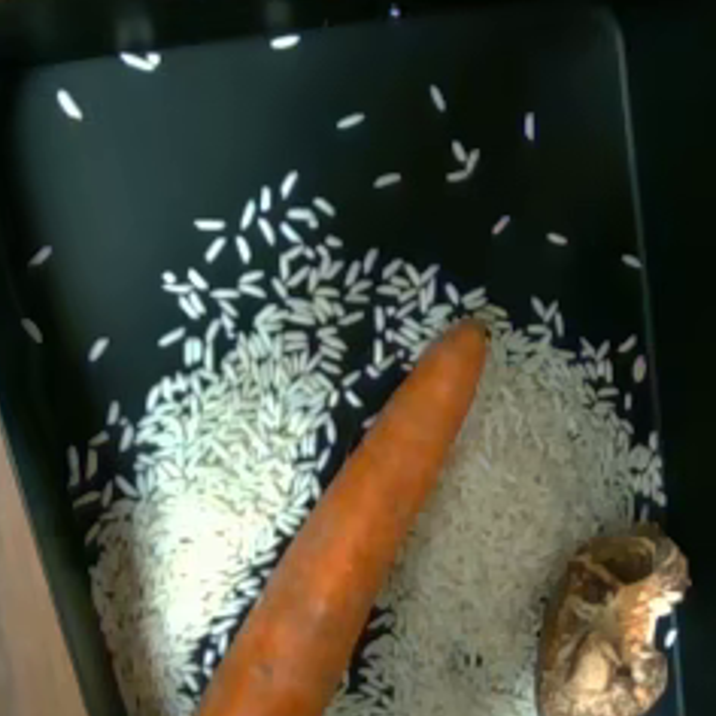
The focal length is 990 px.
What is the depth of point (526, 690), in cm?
29.3
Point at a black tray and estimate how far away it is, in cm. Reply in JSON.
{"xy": [580, 25], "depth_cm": 25.8}
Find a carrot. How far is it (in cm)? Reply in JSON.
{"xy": [277, 681], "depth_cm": 23.4}
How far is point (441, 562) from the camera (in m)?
0.27
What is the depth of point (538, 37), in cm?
25.3
